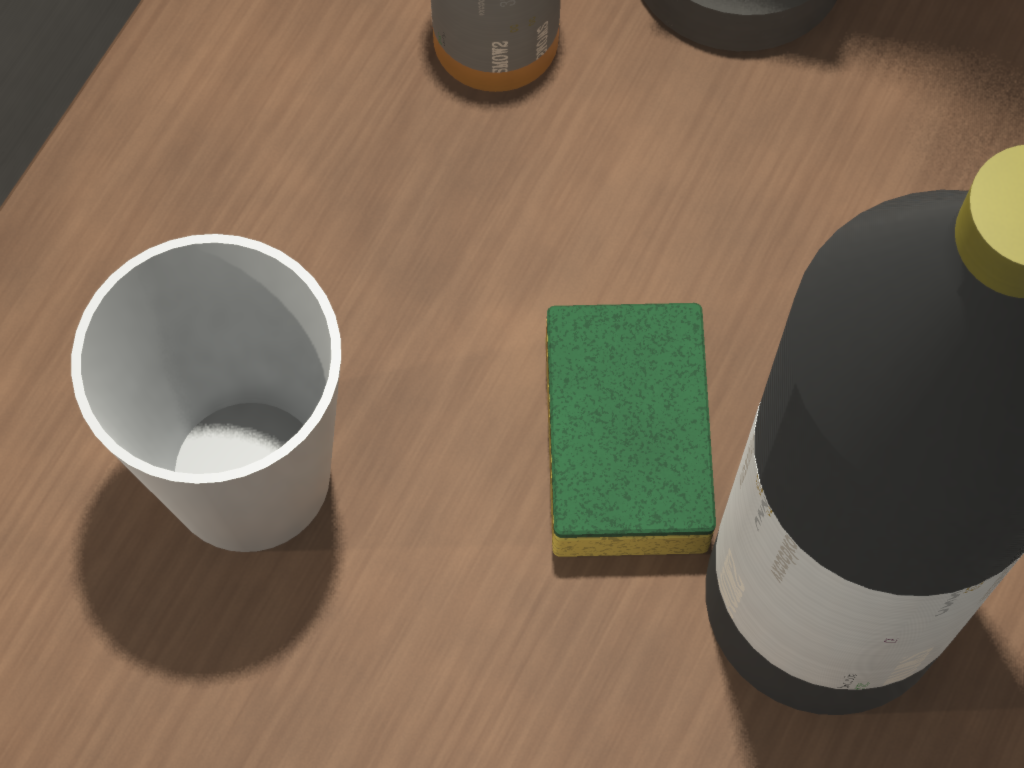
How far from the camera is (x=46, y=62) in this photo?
1197 mm

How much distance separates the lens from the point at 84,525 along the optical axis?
73.7cm

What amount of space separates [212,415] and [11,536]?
0.277ft

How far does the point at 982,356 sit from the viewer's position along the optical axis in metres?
0.465

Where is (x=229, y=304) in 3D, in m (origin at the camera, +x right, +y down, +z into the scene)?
(-0.096, -0.027, 0.687)

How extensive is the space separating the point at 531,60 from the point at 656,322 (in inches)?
4.94

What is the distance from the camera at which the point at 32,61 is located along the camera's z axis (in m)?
1.180

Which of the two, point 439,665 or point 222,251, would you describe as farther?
point 439,665

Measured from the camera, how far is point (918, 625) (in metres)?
0.599

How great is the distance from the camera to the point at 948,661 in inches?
28.31

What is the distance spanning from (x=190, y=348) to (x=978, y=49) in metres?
0.340

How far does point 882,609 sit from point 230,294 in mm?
243

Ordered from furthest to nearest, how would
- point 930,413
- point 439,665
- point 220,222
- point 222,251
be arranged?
point 220,222 > point 439,665 > point 222,251 > point 930,413

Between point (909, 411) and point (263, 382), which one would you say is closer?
point (909, 411)

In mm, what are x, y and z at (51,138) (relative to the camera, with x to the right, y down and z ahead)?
(-181, -96, 795)

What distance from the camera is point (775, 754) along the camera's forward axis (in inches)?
27.82

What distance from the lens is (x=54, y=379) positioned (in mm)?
758
